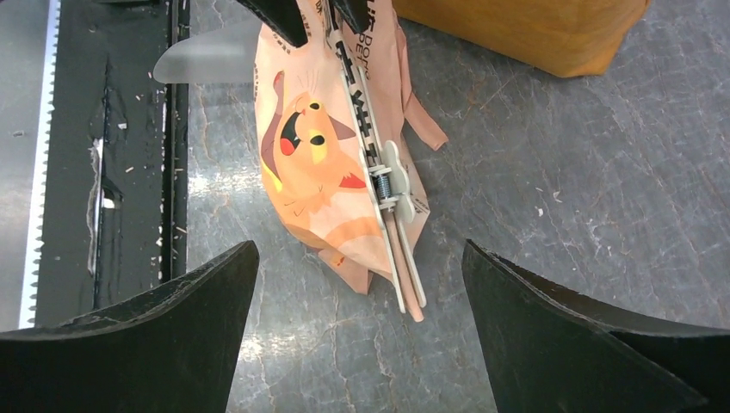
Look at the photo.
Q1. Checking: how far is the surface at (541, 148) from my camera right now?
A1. Somewhere near 15.1 in.

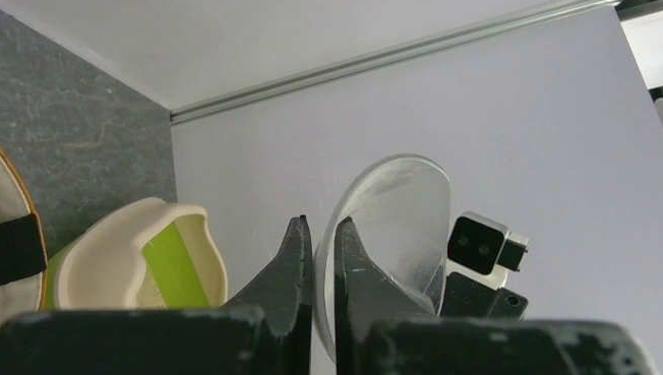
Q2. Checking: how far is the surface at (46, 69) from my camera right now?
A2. Somewhere near 25.0 in.

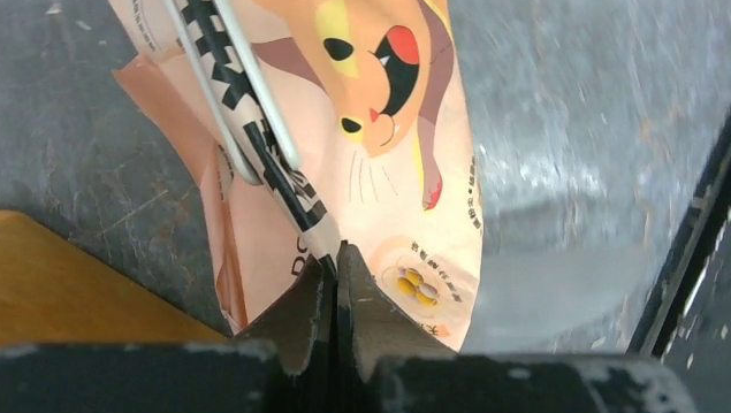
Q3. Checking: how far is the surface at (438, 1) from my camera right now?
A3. Somewhere near 7.6 in.

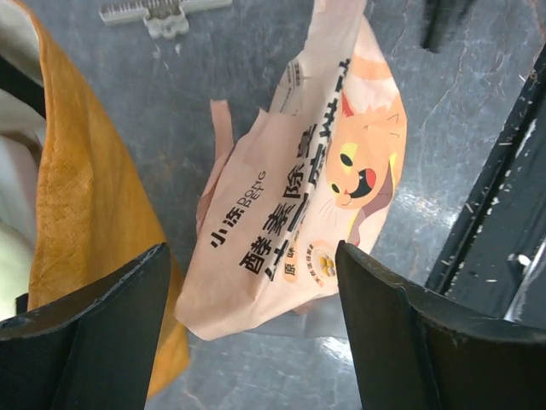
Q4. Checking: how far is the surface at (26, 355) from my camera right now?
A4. Somewhere near 2.1 in.

